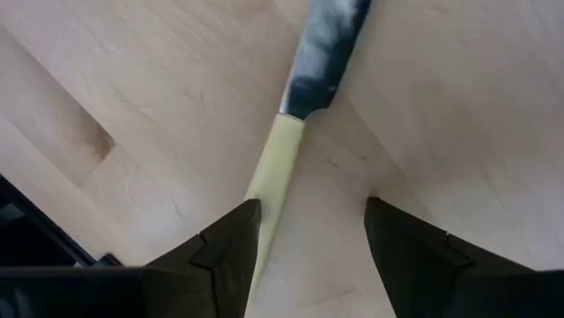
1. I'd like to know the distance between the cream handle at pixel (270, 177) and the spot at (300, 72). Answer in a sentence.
A string stretched from the cream handle at pixel (270, 177) to the spot at (300, 72) would measure 3.7 centimeters.
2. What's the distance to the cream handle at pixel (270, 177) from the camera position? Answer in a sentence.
Judging by eye, the cream handle at pixel (270, 177) is 10.0 centimeters from the camera.
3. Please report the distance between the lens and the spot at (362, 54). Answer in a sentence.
Judging by eye, the spot at (362, 54) is 7.8 centimeters from the camera.
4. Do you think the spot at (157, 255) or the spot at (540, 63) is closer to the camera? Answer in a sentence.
Checking the spot at (157, 255) against the spot at (540, 63), the one with less depth is the spot at (540, 63).
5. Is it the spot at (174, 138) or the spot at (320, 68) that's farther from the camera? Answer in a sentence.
Of the spot at (174, 138) and the spot at (320, 68), the one sitting further away is the spot at (174, 138).
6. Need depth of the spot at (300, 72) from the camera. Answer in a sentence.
In camera coordinates, the spot at (300, 72) has a depth of 8.2 centimeters.
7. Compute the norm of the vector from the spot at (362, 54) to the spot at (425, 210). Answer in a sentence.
The segment joining the spot at (362, 54) and the spot at (425, 210) has a length of 5.5 centimeters.
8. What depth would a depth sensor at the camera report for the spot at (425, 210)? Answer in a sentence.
Seen from the camera, the spot at (425, 210) lies at a depth of 9.6 centimeters.
